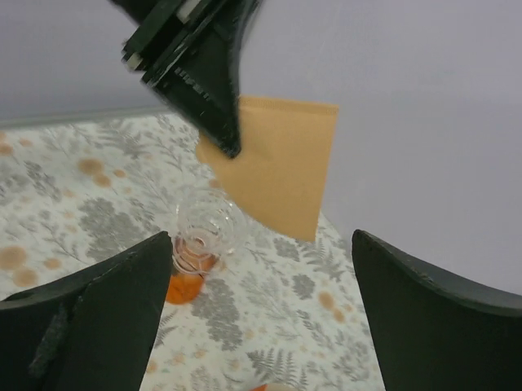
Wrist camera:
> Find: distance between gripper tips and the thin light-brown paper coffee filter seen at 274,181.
~121 mm
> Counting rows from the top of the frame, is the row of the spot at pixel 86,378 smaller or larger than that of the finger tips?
larger
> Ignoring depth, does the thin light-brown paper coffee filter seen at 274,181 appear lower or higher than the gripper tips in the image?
higher
